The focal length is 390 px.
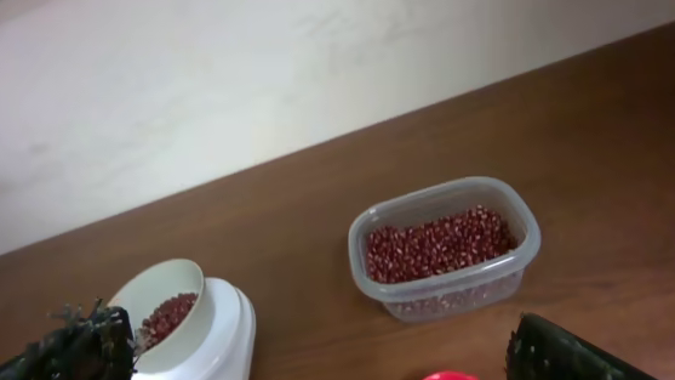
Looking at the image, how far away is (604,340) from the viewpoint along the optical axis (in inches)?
12.21

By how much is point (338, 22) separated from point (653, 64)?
458 millimetres

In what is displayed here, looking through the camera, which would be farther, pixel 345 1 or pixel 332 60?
pixel 332 60

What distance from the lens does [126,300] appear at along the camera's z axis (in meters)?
0.419

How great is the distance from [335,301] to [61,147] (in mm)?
591

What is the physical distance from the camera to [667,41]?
0.602 m

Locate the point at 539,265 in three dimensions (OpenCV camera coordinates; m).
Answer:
(0.192, 0.071, 0.379)

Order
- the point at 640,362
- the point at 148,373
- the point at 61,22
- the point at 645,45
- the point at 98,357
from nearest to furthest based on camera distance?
1. the point at 98,357
2. the point at 640,362
3. the point at 148,373
4. the point at 61,22
5. the point at 645,45

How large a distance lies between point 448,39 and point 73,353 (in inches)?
26.01

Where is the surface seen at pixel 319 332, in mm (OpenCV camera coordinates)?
(-19, 144, 401)

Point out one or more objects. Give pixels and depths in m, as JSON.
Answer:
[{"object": "pale wall", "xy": [245, 78], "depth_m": 0.641}]

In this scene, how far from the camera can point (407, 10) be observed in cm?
60.0

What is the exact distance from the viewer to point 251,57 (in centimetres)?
62.3

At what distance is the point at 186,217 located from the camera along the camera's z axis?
0.668 meters

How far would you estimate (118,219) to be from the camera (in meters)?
0.751

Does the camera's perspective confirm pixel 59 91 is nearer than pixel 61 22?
No

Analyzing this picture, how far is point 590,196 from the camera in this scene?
0.424 metres

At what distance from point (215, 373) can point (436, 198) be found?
274mm
